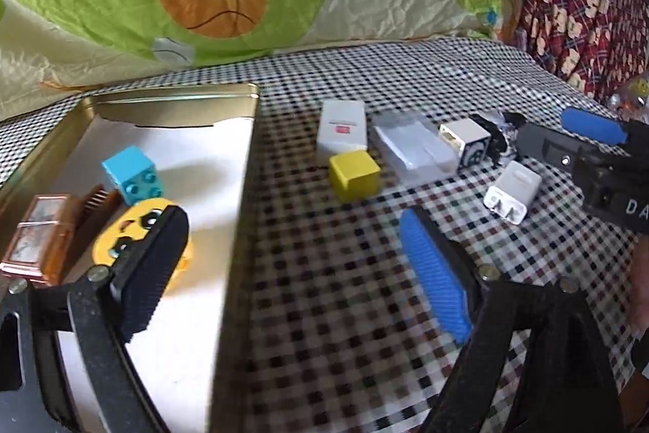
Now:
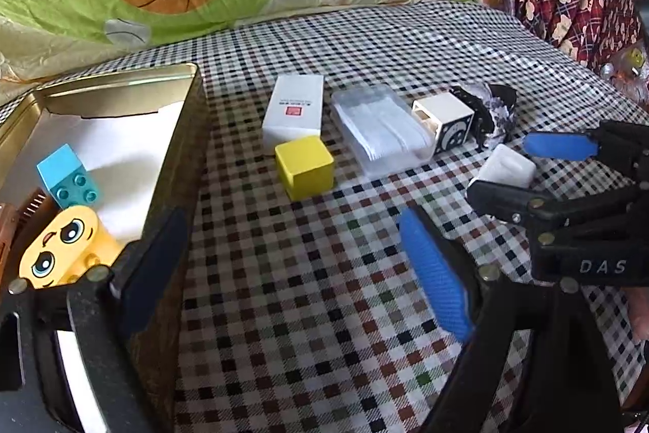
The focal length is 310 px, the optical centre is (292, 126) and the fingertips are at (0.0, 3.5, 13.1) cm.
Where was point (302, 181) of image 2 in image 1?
[355, 185]
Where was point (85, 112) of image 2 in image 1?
[140, 121]
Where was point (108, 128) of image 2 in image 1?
[165, 136]
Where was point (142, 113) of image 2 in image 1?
[197, 126]
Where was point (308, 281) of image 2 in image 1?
[361, 266]
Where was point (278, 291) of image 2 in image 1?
[337, 274]
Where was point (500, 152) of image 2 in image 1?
[512, 167]
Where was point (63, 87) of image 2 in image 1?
[121, 95]
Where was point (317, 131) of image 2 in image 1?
[364, 146]
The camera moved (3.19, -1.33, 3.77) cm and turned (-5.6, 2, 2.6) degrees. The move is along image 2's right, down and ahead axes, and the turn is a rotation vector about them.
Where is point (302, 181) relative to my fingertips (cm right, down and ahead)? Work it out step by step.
Match in image 1: (355, 185)
Lens distortion: small
With the camera's turn undone = (355, 185) rotated by (5.6, -2, -2.6) degrees = (345, 151)
Disparity in x = 345 - 302 = 43 px
Pixels from centre = 345 - 292 = 53 px
Depth = (focal length × move right - pixels from centre × move ahead) / disparity = (310 × 3.19 - 53 × 3.77) / 43 = (988.9 - 199.81) / 43 = 789.09 / 43 = 18.4 cm
Right of the camera = (x - centre x) × depth / focal length = (302 - 292) × 18.4 / 310 = 0.6 cm
Down from the camera = (y - centre y) × depth / focal length = (181 - 126) × 18.4 / 310 = 3.3 cm
From the fingertips = (right, down, depth) - fingertips = (0.6, 3.3, 18.4) - (0.0, 3.5, 13.1) = (0.6, -0.2, 5.3) cm
Between the fingers? no
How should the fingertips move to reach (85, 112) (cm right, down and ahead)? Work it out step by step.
Match in image 1: (140, 121)
Lens distortion: too large to triangulate
Depth ≈ 25.9 cm
Right of the camera ≈ -20.6 cm
Down from the camera ≈ -1.3 cm
From the fingertips = (right, down, depth) - fingertips = (-20.6, -1.3, 25.9) - (0.0, 3.5, 13.1) = (-20.6, -4.8, 12.8) cm
Between the fingers? no
